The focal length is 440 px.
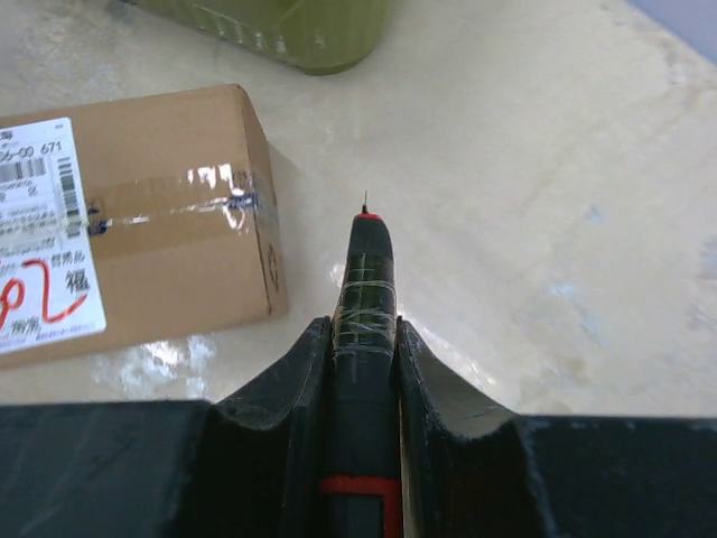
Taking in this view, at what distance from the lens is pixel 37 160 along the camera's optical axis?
0.257 metres

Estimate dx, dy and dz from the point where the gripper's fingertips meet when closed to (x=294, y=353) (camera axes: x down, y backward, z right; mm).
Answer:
(1, 39, -17)

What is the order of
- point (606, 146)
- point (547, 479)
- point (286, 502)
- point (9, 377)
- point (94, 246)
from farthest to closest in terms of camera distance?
point (606, 146), point (9, 377), point (94, 246), point (286, 502), point (547, 479)

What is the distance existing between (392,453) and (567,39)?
0.411 meters

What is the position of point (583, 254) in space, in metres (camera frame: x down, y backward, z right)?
(-0.017, -0.366, 0.180)

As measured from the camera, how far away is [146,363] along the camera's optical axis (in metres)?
0.342

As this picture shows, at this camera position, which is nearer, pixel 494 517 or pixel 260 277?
pixel 494 517

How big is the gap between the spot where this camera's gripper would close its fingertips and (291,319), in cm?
21.0

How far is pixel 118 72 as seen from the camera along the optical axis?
35.8 centimetres

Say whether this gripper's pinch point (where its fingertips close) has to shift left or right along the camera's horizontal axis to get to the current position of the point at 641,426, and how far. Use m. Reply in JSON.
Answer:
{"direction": "right", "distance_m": 0.023}

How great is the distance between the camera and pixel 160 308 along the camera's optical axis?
0.256 meters

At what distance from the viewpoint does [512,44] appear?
1.242 ft

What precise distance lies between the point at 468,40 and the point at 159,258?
308 mm

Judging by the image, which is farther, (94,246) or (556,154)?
(556,154)

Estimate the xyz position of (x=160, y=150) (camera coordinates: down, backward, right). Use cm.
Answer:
(-7.5, -26.1, -12.3)

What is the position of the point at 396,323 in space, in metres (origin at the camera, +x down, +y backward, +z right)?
(0.015, -0.136, 0.009)

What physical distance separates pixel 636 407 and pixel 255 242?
1.081 ft

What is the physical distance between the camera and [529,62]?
0.378 metres

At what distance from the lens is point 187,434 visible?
37mm

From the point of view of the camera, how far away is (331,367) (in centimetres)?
11.8

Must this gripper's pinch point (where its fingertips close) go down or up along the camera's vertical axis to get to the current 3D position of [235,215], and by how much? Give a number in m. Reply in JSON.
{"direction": "up", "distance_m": 0.054}

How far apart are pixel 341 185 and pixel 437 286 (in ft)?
0.373

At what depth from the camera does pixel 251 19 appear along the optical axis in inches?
11.52

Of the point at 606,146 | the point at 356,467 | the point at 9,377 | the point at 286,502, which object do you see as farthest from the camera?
the point at 606,146

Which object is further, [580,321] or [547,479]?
[580,321]

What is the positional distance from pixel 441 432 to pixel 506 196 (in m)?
0.335

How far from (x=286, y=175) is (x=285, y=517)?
1.047 ft
